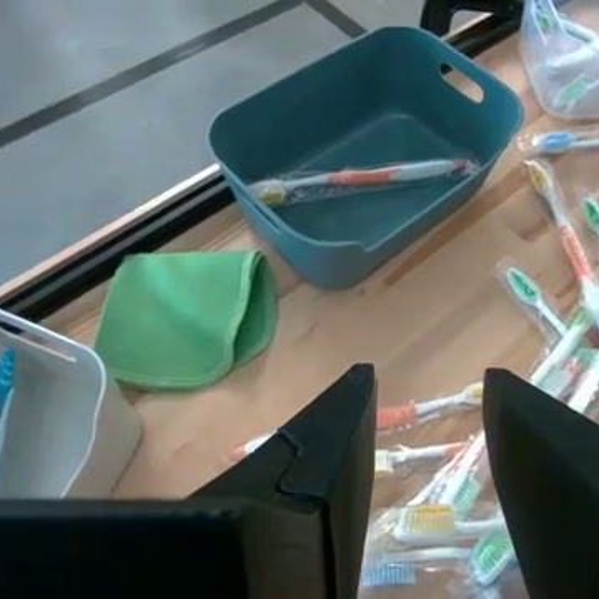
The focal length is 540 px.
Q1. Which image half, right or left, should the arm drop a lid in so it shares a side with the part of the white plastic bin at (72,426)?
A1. Left.

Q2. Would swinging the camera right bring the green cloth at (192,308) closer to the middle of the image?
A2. No.

